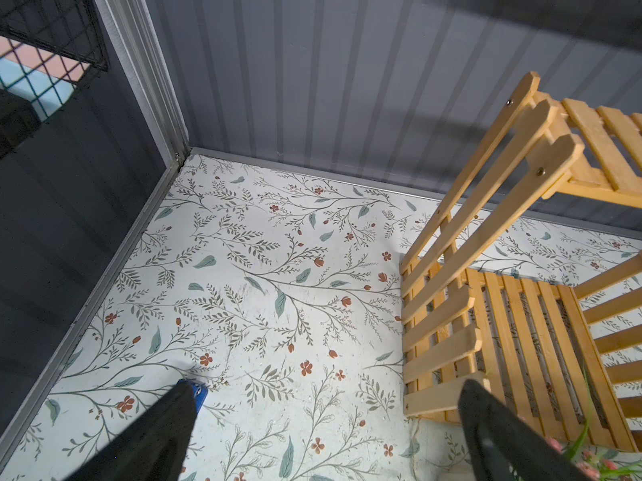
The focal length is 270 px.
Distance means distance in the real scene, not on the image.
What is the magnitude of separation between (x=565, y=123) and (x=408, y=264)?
0.816 feet

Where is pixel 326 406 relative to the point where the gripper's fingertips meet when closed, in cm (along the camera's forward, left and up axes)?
(23.7, -0.5, -14.1)

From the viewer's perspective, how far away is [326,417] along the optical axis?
327 mm

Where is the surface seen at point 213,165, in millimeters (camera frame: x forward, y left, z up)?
(519, 205, 135)

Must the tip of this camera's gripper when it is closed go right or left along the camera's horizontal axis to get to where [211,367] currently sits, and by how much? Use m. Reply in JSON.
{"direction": "left", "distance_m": 0.139}

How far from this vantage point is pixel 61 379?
31.7 cm

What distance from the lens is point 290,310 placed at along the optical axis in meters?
0.390

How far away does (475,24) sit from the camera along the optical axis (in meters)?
0.351

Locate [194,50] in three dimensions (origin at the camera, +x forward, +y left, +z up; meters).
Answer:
(0.423, 0.197, 0.278)

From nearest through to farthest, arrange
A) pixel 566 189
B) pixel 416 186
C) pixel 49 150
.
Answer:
1. pixel 566 189
2. pixel 49 150
3. pixel 416 186

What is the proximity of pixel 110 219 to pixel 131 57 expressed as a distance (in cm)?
23.2

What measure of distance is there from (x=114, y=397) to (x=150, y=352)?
0.172 feet

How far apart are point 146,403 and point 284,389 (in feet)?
0.518

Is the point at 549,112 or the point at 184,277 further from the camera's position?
the point at 184,277

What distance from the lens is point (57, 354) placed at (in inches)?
14.08

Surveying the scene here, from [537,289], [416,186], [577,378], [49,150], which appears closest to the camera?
[49,150]

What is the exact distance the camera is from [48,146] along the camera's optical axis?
12.63 inches

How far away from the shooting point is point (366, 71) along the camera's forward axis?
413mm

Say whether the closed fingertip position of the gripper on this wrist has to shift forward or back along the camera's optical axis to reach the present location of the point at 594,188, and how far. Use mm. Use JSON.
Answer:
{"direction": "forward", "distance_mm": 81}

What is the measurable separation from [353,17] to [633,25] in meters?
0.351

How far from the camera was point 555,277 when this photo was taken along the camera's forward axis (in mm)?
474

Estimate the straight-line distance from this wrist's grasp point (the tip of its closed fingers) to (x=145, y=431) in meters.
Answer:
0.054

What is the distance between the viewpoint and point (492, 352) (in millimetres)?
368

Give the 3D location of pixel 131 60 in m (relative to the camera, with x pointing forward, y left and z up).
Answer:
(0.411, 0.286, 0.255)

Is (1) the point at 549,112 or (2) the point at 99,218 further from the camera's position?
(2) the point at 99,218

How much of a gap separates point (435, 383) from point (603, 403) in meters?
0.224

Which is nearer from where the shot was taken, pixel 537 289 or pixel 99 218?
pixel 99 218
